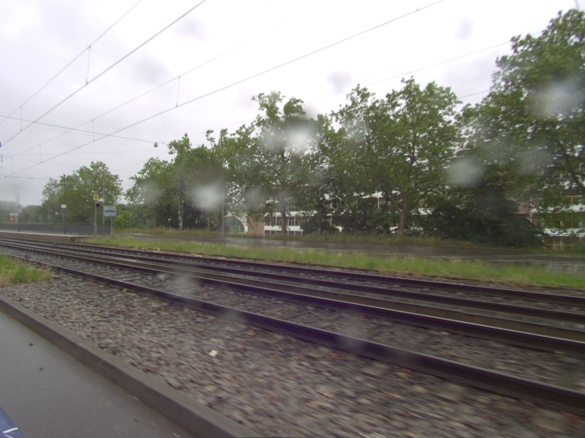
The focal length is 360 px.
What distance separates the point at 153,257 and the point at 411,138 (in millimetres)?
18014

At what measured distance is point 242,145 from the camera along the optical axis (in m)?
33.5

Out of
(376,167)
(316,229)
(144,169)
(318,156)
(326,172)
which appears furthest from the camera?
(144,169)

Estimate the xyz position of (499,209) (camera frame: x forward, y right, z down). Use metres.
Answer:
(25.48, 13.90, -0.64)

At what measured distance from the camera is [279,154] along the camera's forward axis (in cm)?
3199

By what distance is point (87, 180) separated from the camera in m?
63.7

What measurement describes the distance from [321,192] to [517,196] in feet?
62.8

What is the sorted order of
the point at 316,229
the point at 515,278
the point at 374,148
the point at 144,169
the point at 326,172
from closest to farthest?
the point at 515,278 → the point at 374,148 → the point at 316,229 → the point at 326,172 → the point at 144,169

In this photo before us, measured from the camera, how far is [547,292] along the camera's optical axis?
673cm

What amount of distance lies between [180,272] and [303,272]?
3.37 metres

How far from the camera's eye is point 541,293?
686cm

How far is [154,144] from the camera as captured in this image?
2934cm

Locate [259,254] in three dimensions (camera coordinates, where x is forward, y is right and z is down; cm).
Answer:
(1351, -125, 129)

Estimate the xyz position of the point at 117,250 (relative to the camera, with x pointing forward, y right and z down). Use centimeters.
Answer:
(1788, -884, 155)

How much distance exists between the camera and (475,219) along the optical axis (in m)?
26.1

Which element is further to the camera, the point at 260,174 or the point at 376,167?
the point at 260,174

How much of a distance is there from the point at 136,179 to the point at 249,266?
4268cm

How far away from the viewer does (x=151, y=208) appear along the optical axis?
167 feet

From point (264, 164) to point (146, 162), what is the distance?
74.6 ft

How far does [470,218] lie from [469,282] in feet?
66.5

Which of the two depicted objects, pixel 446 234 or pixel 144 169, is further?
pixel 144 169

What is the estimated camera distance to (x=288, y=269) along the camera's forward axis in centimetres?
1052
